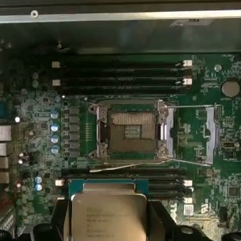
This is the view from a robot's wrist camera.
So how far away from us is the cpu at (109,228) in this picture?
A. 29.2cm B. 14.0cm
B. 14.0cm
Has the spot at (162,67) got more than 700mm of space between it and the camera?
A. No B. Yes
A. No
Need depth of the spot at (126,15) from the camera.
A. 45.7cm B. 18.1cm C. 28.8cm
B. 18.1cm
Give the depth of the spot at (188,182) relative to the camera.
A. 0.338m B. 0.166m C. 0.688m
A. 0.338m
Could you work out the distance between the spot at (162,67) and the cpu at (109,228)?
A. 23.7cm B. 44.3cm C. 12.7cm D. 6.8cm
A. 23.7cm
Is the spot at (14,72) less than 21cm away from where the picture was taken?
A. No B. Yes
A. No
